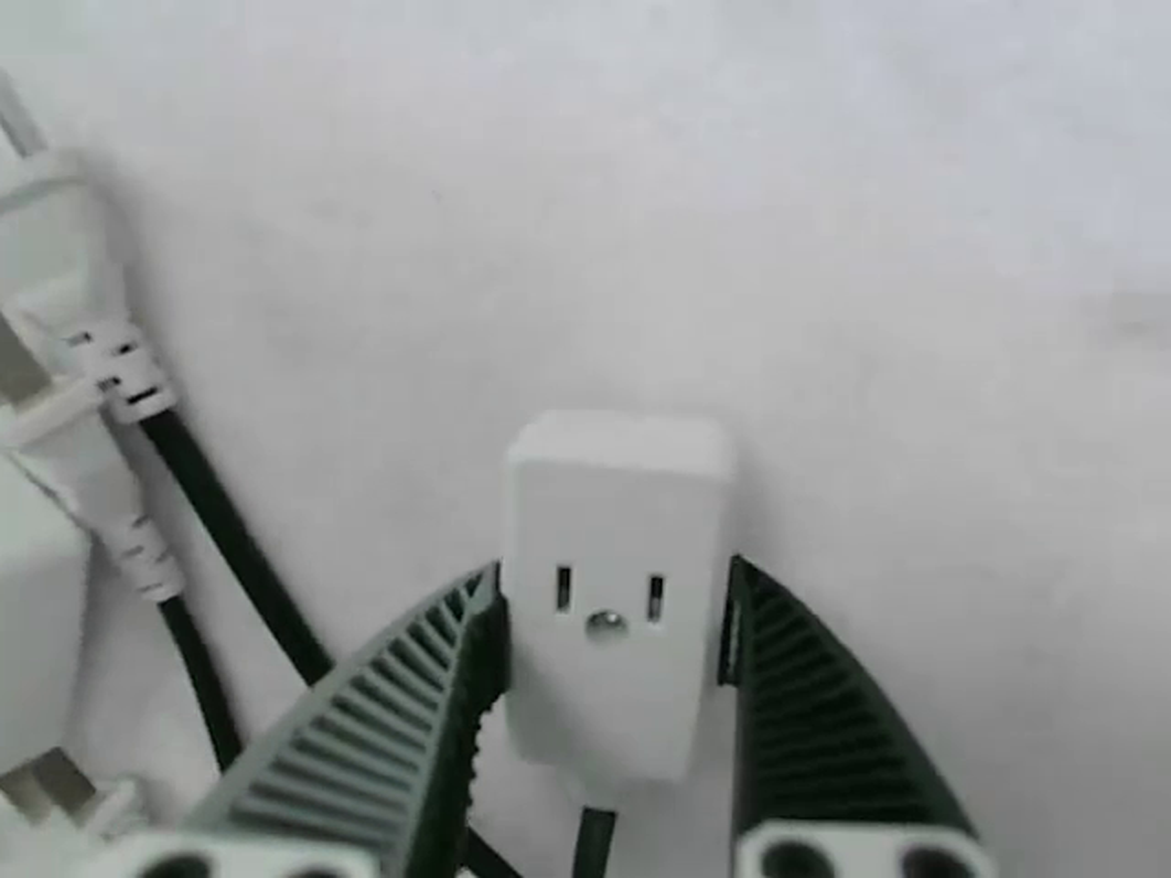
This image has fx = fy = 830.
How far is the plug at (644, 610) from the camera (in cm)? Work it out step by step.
Physical span ≈ 2.9 cm
Opposite edges: (509, 604), (719, 614)
Span in pixels = √((719 − 509)² + (614 − 604)²) = 210 px
Distance = focal length × physical span / span in pixels = 830 × 2.9 / 210 = 11.5 cm
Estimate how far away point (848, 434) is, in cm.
12.0
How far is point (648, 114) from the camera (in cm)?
10.3
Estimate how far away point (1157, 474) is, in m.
0.119
